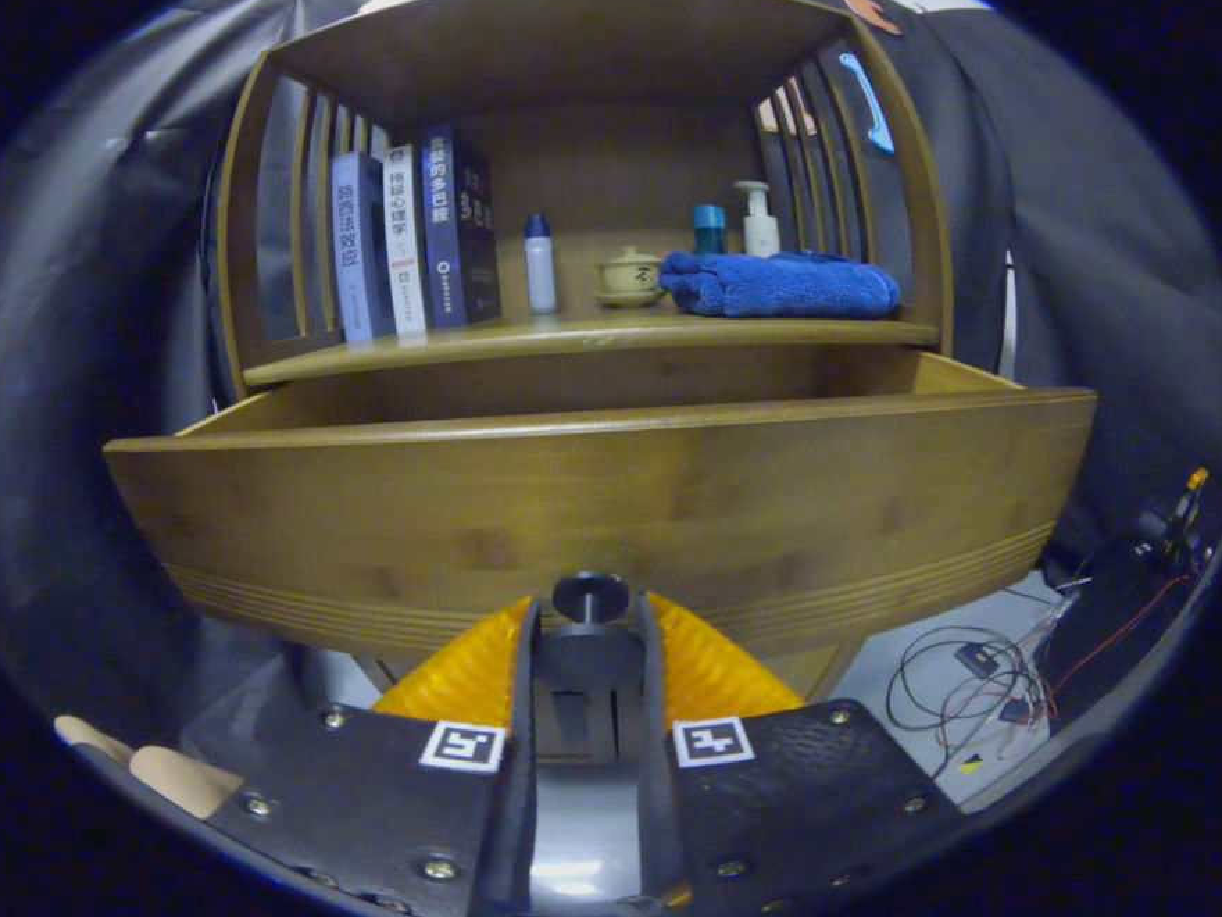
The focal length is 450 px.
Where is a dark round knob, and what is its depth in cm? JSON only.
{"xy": [592, 595], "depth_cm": 15.2}
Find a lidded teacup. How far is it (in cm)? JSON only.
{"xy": [631, 275], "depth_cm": 50.2}
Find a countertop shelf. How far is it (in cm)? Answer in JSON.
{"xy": [583, 332], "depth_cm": 28.4}
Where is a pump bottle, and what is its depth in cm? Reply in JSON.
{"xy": [758, 222], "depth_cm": 50.2}
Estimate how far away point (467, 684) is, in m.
0.09
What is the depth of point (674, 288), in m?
0.41
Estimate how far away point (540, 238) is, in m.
0.51
